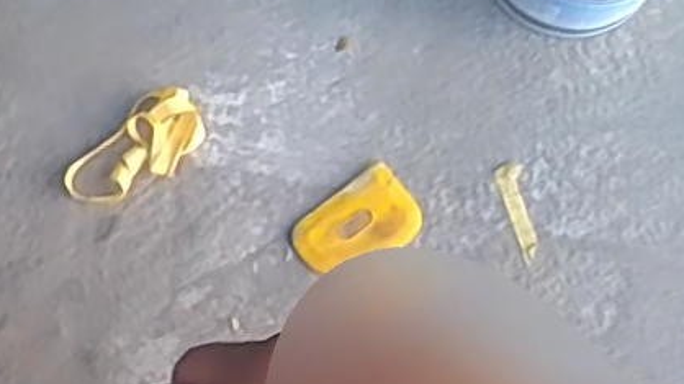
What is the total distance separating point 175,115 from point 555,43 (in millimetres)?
333

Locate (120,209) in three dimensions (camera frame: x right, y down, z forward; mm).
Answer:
(-184, 15, 764)

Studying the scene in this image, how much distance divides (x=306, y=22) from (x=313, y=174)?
13.5cm

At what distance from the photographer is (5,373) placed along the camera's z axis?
2.426 ft

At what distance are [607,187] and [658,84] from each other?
0.101 meters

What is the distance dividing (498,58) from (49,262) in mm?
417

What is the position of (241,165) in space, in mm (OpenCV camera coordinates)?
(-85, -22, 779)

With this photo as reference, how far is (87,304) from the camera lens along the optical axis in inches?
29.65

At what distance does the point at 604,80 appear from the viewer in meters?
0.805

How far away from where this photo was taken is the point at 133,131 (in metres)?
0.765

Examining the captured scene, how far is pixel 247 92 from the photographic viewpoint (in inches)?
31.11

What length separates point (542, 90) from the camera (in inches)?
31.46

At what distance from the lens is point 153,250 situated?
0.762 m

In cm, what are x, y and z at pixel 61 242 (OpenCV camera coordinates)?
(-23.2, 4.2, 76.1)

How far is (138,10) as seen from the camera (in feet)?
2.598

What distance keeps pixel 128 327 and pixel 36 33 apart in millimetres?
264

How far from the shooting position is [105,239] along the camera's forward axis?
762mm

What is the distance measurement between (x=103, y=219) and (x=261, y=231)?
0.130 m
